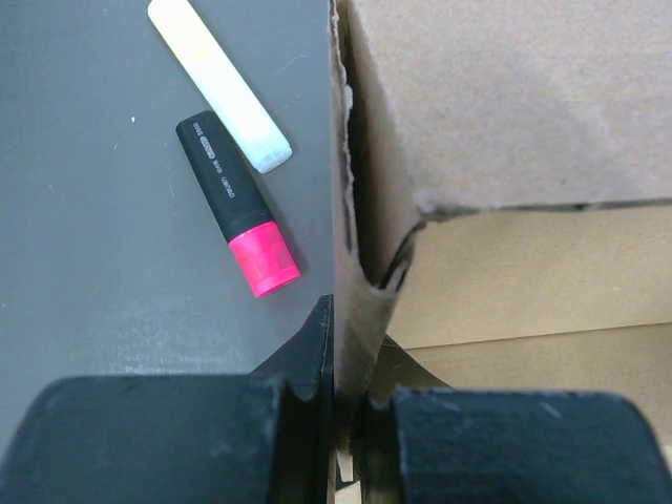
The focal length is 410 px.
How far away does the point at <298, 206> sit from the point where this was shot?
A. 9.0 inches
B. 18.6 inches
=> A. 9.0 inches
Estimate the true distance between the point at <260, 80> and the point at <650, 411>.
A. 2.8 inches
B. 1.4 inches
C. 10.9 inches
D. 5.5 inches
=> C. 10.9 inches
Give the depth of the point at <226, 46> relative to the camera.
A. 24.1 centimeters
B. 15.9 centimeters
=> A. 24.1 centimeters
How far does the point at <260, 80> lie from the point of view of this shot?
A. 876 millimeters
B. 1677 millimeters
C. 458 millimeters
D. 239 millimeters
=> D. 239 millimeters
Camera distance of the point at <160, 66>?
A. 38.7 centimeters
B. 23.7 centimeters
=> B. 23.7 centimeters
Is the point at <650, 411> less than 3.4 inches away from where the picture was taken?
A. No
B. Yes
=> A. No
